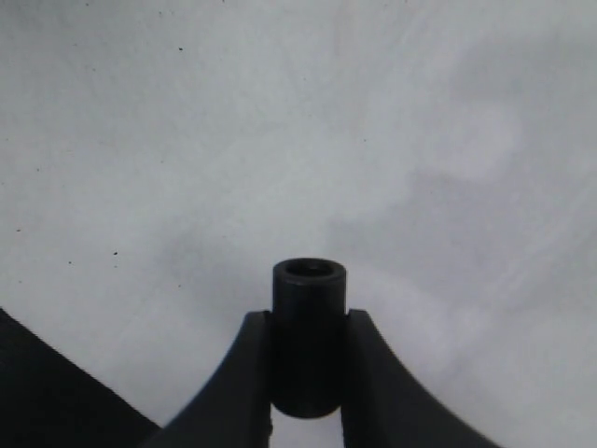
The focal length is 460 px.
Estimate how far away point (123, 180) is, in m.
0.227
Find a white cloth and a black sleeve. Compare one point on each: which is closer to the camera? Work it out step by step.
White cloth: pixel (141, 140), depth ≈ 22.4 cm
Black sleeve: pixel (308, 358), depth ≈ 10.6 cm
Comparison: 10.6 < 22.4
Answer: black sleeve
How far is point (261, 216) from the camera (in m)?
0.232
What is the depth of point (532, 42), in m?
0.221
